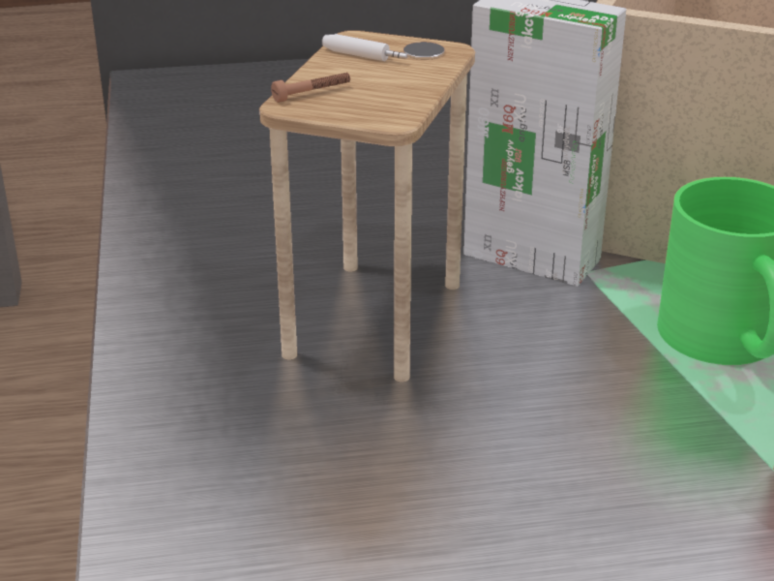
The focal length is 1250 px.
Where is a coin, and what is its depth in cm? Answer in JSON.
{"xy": [424, 50], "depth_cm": 74.0}
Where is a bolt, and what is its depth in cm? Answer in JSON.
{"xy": [306, 85], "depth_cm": 68.2}
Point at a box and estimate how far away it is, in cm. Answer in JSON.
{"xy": [541, 134], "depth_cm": 79.0}
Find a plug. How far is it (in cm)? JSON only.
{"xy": [361, 47], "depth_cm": 73.0}
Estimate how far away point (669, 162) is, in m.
0.82
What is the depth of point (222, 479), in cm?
66.6
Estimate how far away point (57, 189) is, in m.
2.94
